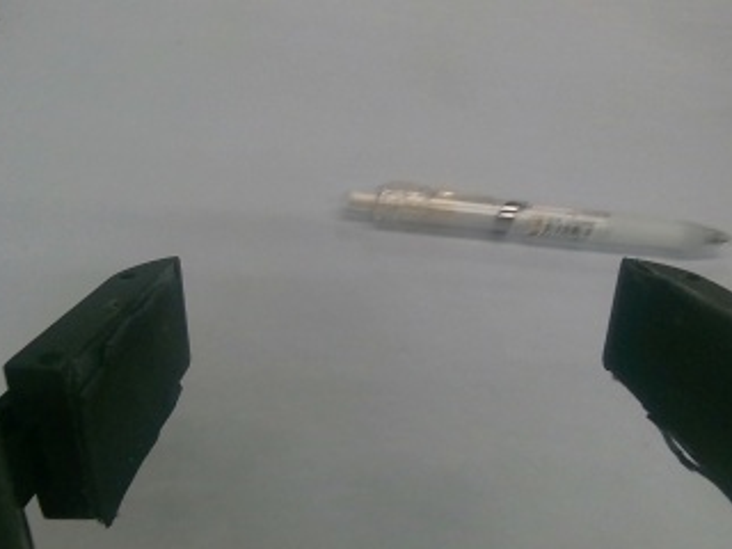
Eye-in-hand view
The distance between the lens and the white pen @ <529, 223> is 7.3 inches.
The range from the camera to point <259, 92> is 8.0 inches.
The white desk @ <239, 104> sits 7.7 inches from the camera.
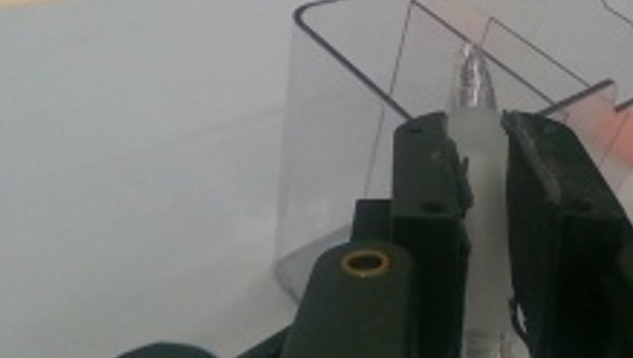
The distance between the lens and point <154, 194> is 9.7 inches.
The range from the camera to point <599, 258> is 2.9 inches.
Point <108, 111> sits 11.0 inches from the camera.
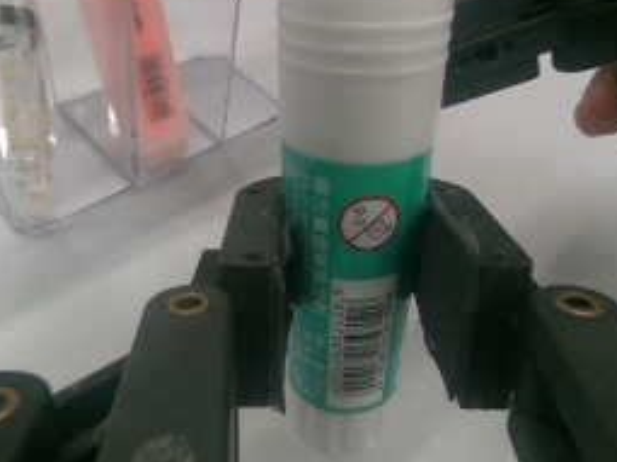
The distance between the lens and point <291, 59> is 2.9 inches.
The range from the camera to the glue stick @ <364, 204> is 3.1 inches.
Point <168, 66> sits 6.5 inches from the camera.
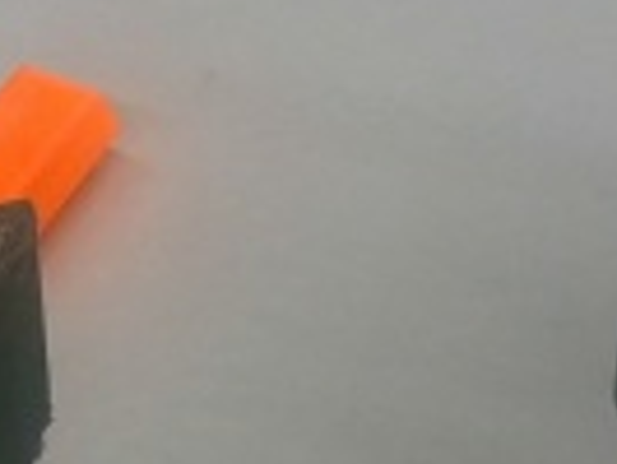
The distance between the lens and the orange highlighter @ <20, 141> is 7.3 inches.
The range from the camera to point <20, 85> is 7.6 inches.
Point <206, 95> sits 8.2 inches from the camera.
